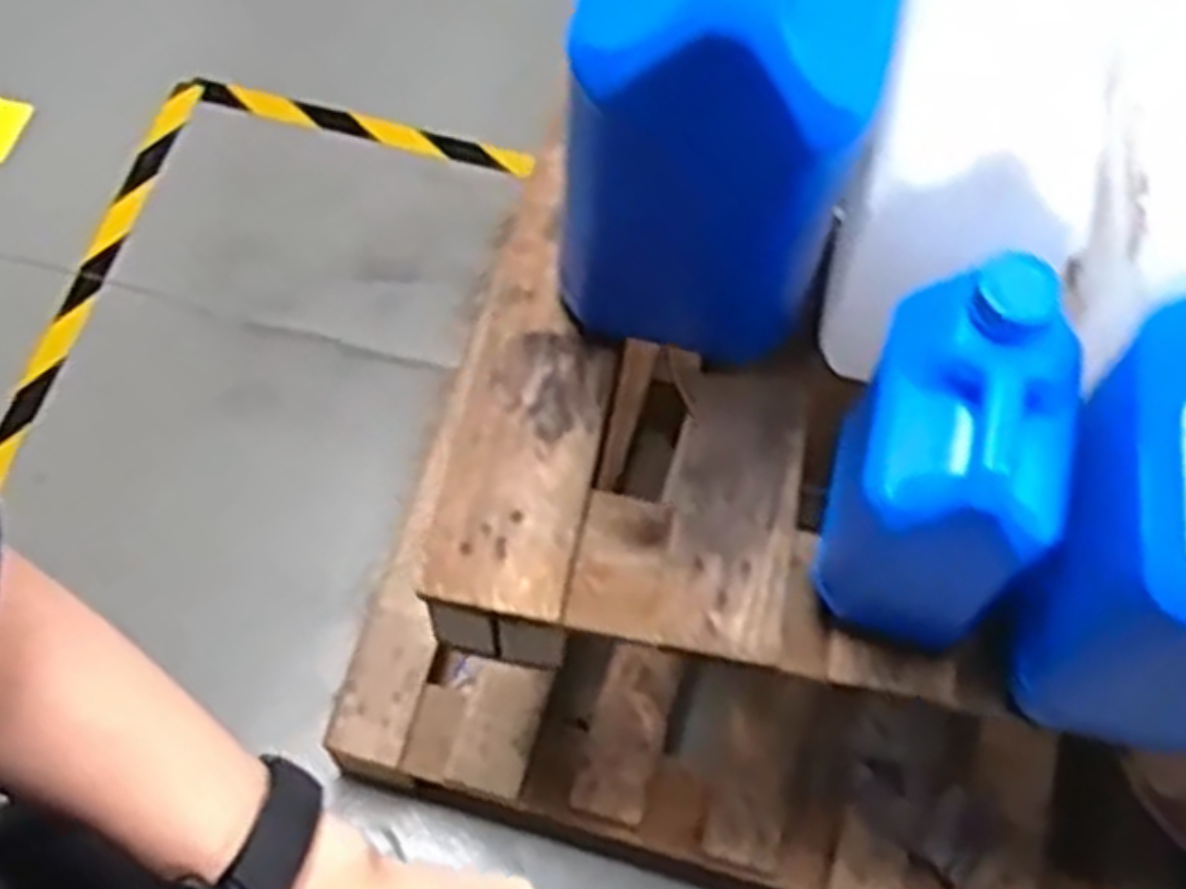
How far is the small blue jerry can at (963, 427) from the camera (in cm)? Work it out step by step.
Endpoints: (1008, 253), (931, 650)
Physical size: about 22.8 cm
Size in pixels = sqrt((1008 - 931)^2 + (650 - 253)^2) = 404 px
Focal length: about 1310 px
Depth = focal length * physical size / size in pixels = 1310 * 22.8 / 404 = 73.9 cm
